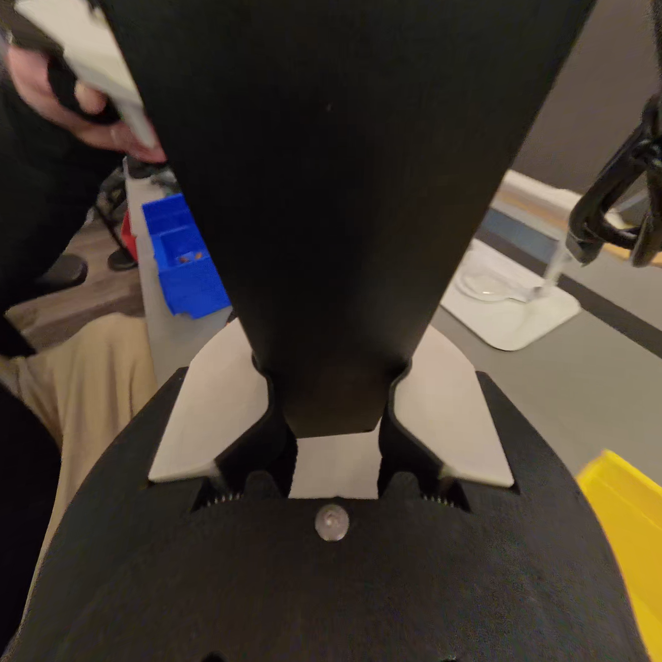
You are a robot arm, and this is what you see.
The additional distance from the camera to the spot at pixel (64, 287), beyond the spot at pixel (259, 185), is 35.9 centimetres.
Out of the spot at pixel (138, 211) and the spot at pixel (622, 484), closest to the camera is the spot at pixel (622, 484).
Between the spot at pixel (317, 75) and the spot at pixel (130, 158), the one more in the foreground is the spot at pixel (317, 75).
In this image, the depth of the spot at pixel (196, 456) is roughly 6.3 centimetres.
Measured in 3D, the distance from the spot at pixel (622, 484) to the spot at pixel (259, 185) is 28.3 centimetres.
